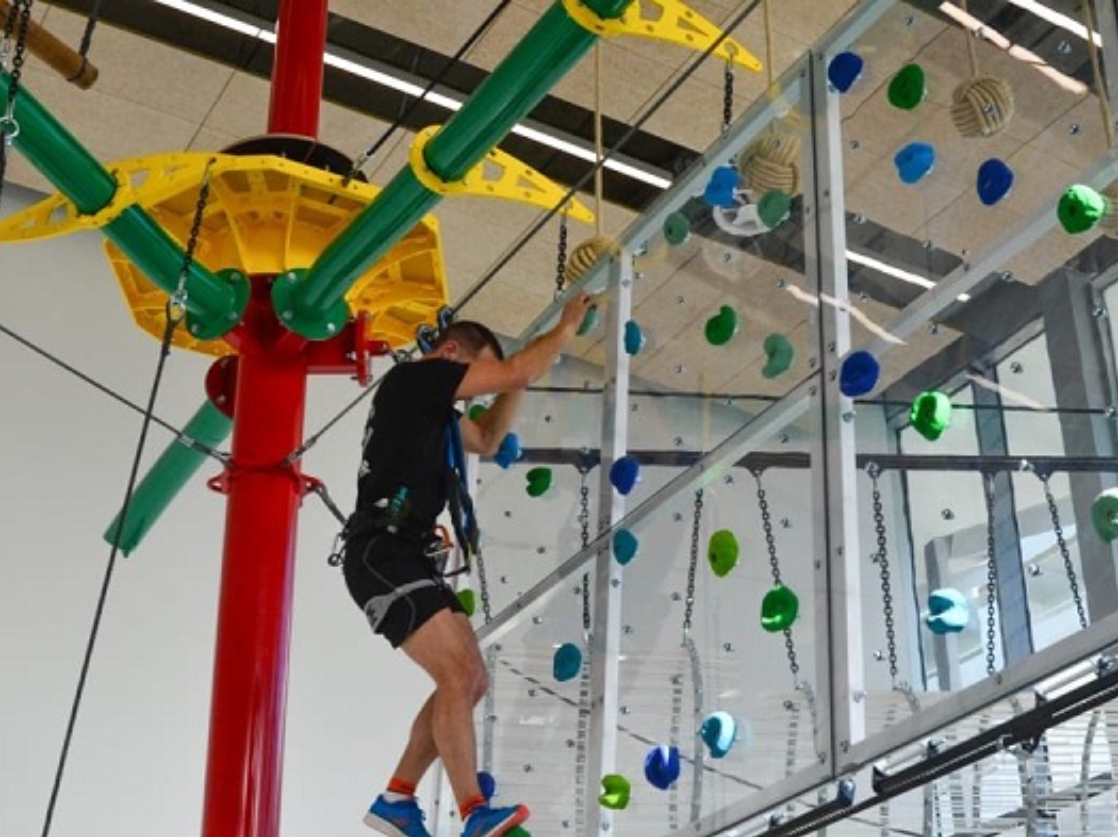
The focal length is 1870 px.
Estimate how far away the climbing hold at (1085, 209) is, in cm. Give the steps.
Endpoints: (1055, 208), (1108, 208)
Real size ≈ 9.6 cm
Size in pixels = 1108 − 1055 = 53 px
Distance from the camera = focal length × real size ÷ size in pixels = 1870 × 9.6 ÷ 53 = 338.7 cm
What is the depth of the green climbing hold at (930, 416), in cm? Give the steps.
Endpoints: (930, 390), (930, 441)
Real size ≈ 10.2 cm
Size in pixels = 441 − 390 = 51 px
Distance from the camera = focal length × real size ÷ size in pixels = 1870 × 10.2 ÷ 51 = 374.0 cm
